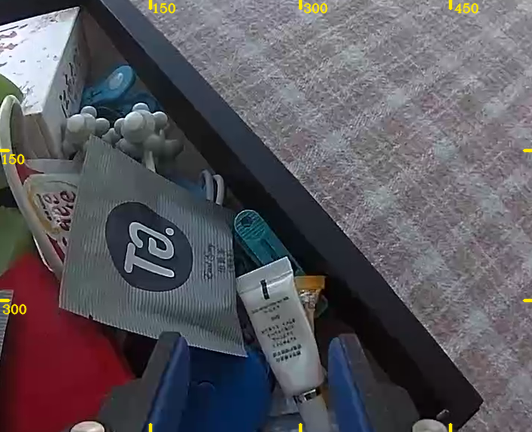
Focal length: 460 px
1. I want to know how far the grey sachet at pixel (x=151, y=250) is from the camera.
16 cm
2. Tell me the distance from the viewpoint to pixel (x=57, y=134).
18 cm
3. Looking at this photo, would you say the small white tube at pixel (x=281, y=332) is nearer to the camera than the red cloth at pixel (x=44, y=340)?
no
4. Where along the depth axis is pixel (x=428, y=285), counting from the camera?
21 cm
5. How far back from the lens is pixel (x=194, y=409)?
17 cm
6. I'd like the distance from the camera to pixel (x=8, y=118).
15 cm
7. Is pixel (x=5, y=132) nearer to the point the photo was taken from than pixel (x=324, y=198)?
yes
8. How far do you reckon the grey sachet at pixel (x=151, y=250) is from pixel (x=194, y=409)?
6 cm
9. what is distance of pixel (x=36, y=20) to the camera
23 cm
